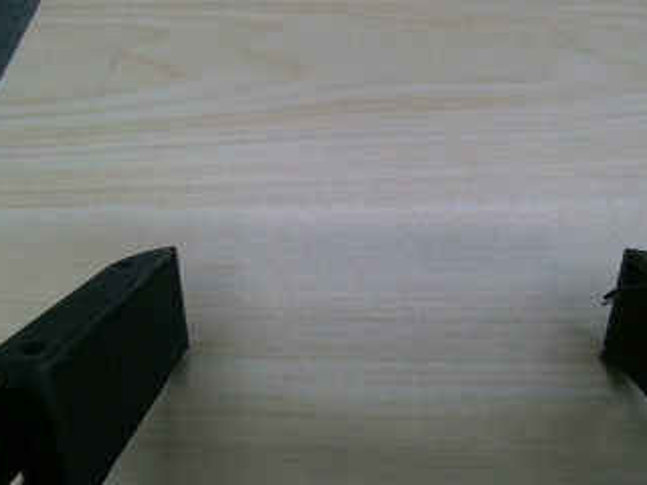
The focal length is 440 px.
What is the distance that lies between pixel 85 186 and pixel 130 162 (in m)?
0.015

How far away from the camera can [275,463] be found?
98mm

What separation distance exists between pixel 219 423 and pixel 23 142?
11.2 cm

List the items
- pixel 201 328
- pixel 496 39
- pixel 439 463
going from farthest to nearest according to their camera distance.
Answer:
pixel 496 39
pixel 201 328
pixel 439 463

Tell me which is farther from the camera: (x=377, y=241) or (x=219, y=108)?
(x=219, y=108)

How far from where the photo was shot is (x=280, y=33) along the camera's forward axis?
0.505 feet

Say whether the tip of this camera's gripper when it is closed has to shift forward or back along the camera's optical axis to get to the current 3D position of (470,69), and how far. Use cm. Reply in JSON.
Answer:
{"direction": "forward", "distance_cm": 2.6}

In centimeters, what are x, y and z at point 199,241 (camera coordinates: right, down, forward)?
(-3.4, 0.0, 12.5)

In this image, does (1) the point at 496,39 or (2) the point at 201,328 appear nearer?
(2) the point at 201,328

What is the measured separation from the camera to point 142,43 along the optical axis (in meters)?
0.159

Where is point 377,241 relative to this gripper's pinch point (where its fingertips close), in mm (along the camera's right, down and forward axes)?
(-4, -8, 6)

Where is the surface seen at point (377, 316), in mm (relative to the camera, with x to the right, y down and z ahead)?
(14, 19, 110)

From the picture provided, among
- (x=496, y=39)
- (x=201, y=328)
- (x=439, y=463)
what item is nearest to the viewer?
(x=439, y=463)

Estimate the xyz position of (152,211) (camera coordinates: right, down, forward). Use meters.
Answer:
(-0.049, -0.009, 0.131)

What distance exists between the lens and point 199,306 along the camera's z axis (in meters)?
0.117

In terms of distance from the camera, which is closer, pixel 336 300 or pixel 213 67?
pixel 336 300

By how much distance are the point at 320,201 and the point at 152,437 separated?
0.072m

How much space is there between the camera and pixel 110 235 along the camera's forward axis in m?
0.129

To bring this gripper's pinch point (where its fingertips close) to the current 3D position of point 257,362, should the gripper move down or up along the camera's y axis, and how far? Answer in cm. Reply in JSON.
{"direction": "down", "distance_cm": 2.2}

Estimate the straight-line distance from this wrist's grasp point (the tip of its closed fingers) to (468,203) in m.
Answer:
0.030

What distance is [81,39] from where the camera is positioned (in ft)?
0.538

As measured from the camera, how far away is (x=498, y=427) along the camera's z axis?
96 mm

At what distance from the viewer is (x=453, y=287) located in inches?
4.34

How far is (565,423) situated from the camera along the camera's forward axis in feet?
0.309

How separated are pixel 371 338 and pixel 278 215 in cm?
4.3

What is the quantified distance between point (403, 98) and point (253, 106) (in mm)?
48

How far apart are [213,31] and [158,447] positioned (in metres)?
0.134
